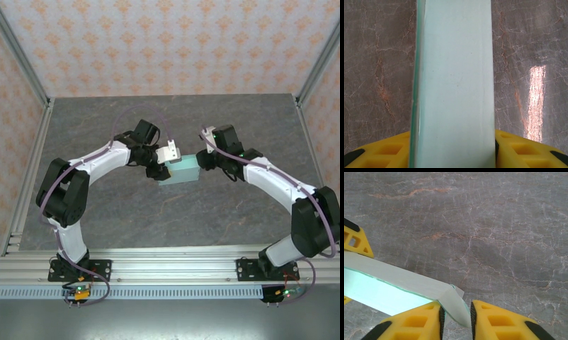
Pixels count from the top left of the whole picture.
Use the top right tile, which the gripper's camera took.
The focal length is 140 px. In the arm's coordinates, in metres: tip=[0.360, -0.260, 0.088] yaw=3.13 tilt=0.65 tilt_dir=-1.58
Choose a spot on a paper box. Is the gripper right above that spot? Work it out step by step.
Paper box: at (456, 76)
Going straight down, the gripper lands at: (456, 135)
Gap right in the image ≈ 0.002 m
Gap up in the image ≈ 0.034 m
Image right, in the arm's axes = (cos(yaw), sin(yaw)) = (cos(3.13), sin(3.13)) = (-1.000, 0.012)
Image up, in the arm's axes = (-sin(yaw), cos(yaw)) = (-0.012, -1.000)
Move = gap right × image right + gap up × image up = 0.002 × (-1.000, 0.012) + 0.034 × (-0.012, -1.000) = (-0.002, -0.034) m
New position = tip + move = (0.360, -0.260) + (-0.002, -0.034) = (0.358, -0.294) m
Distance to move = √((-0.002)² + (-0.034)²) = 0.034 m
Lined up (within 0.02 m)? 0.034 ≥ 0.02, so no
